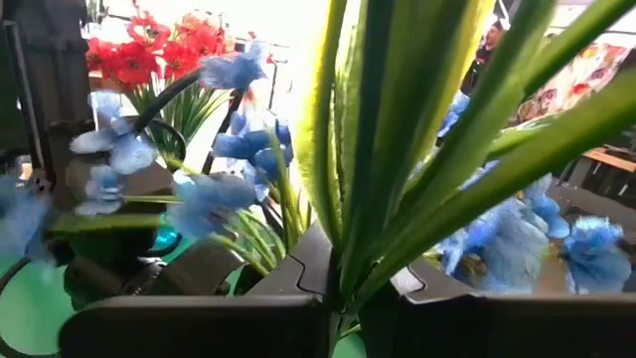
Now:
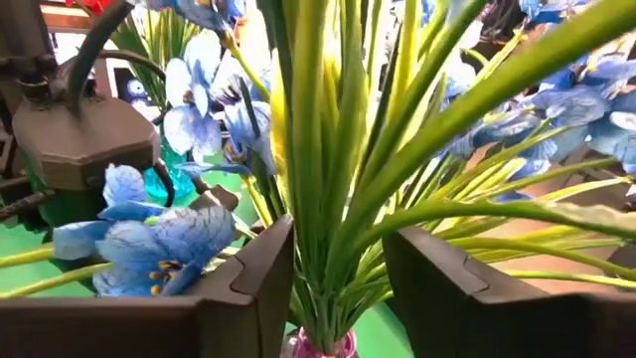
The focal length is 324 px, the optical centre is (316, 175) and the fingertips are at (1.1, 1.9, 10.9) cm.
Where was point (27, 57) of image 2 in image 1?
[74, 121]
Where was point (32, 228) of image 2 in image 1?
[60, 264]
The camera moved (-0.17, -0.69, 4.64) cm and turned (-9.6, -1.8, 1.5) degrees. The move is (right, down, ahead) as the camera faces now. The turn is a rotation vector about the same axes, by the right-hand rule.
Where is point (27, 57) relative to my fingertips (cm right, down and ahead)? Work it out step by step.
In image 1: (74, 121)
Lens distortion: small
Without the rotation = (74, 121) rotated by (9.6, 1.8, -1.5) degrees = (78, 72)
Shift in x = 78 - 27 = 51 px
Pixels from centre = 78 - 316 = -238 px
Depth = (focal length * move right - pixels from centre * move ahead) / shift = (324 * (-0.17) - (-238) * 4.64) / 51 = (-55.08 - (-1104.32)) / 51 = 1049.24 / 51 = 20.6 cm
Right of the camera ~ -18.6 cm
Down from the camera ~ -7.7 cm
From the fingertips = (right, down, depth) - fingertips = (-18.6, -7.7, 20.6) - (1.1, 1.9, 10.9) = (-19.7, -9.6, 9.7) cm
Between the fingers? no
